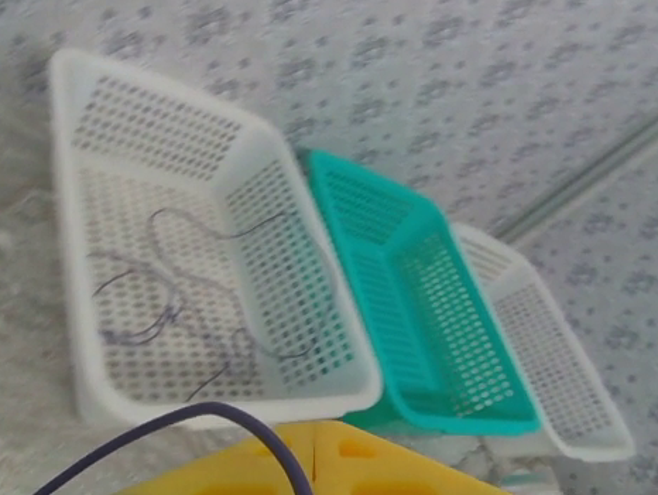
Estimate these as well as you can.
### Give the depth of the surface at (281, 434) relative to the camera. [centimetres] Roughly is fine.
8 cm

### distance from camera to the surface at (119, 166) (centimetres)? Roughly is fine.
57 cm

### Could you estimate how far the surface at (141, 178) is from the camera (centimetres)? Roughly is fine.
59 cm

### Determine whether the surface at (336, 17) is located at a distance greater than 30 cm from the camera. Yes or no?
yes

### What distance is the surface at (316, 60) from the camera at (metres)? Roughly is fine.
0.62 m

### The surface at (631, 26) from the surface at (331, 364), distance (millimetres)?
575 mm

